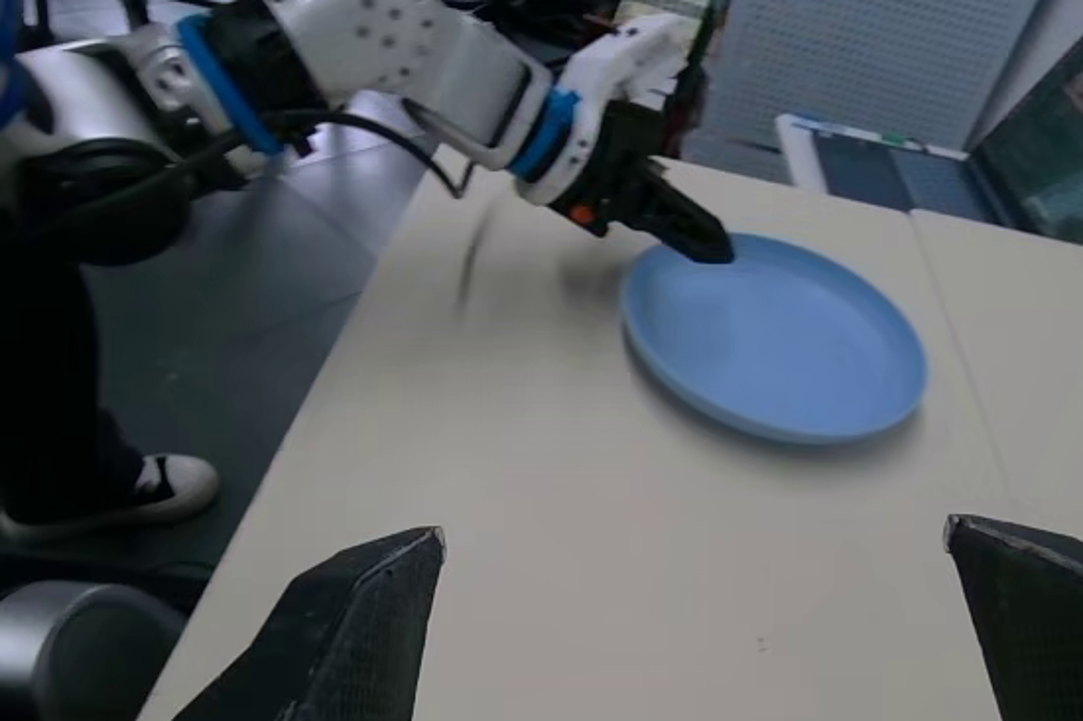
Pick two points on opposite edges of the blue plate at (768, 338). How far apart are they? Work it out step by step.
Actual size ≈ 18.1 cm
Endpoints: (624, 290), (922, 390)
Size in pixels = √((922 - 624)² + (390 - 290)²) = 314 px
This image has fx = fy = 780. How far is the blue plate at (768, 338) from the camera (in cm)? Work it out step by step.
Distance = focal length × actual size / size in pixels = 780 × 18.1 / 314 = 45.0 cm
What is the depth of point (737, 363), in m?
0.45
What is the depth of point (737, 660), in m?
0.32
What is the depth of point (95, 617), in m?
0.37
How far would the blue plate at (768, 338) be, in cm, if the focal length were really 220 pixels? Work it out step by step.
Distance = focal length × actual size / size in pixels = 220 × 18.1 / 314 = 12.7 cm
